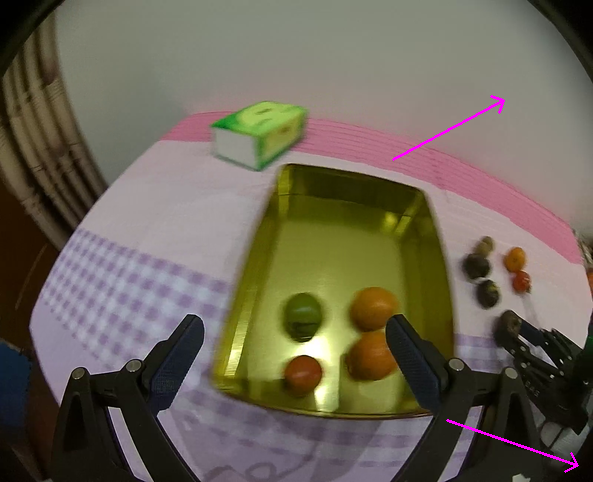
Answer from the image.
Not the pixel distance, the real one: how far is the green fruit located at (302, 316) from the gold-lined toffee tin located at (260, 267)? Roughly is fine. 73 mm
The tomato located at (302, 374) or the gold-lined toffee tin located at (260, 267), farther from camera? the gold-lined toffee tin
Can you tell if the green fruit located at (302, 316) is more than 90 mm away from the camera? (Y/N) Y
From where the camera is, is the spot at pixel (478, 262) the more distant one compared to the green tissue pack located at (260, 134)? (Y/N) N
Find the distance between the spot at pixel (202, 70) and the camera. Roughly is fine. 370 mm
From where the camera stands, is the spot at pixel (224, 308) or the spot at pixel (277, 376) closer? the spot at pixel (277, 376)
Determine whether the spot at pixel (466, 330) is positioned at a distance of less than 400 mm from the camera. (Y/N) Y
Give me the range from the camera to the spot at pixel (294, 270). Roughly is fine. 226 mm
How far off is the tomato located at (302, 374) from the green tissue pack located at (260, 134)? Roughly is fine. 278 mm
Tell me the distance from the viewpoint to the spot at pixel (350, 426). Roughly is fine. 143 mm
